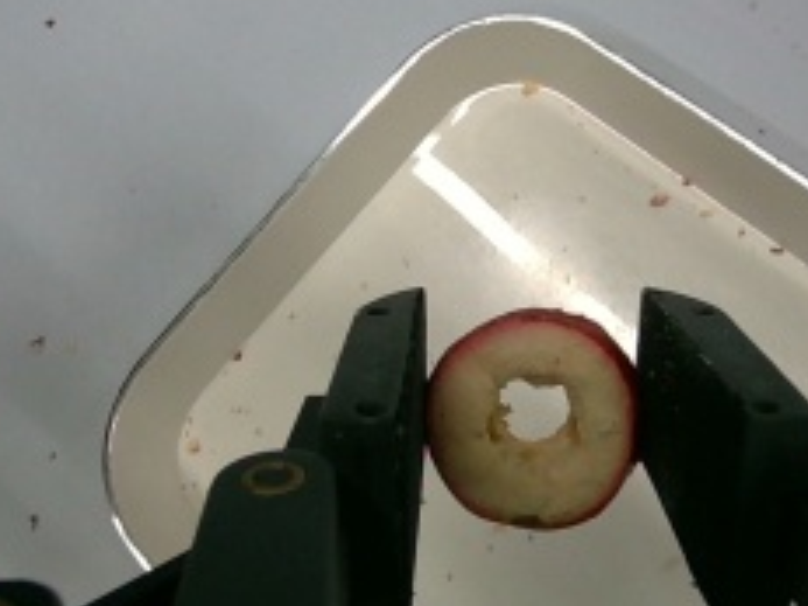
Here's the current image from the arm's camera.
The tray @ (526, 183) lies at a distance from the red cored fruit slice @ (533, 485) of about 11.0 cm.
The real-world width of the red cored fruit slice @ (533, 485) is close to 2.2 cm.
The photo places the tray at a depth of 18.0 cm.
